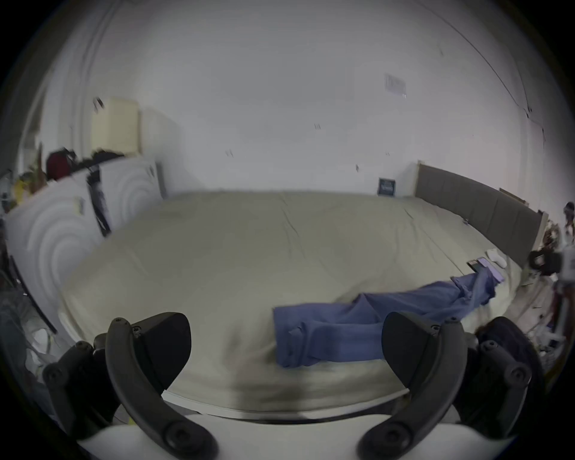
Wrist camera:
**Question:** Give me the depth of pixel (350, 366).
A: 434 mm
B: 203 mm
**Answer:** B

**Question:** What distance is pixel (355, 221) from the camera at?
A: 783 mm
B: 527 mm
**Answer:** A

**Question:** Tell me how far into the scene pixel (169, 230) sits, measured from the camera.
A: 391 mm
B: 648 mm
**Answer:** B

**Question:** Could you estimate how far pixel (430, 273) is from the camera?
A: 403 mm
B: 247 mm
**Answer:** A

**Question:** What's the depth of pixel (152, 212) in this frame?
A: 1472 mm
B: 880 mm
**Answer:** B

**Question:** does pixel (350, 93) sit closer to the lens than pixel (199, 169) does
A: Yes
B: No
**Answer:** A

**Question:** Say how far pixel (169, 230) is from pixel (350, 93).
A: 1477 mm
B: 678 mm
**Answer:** A

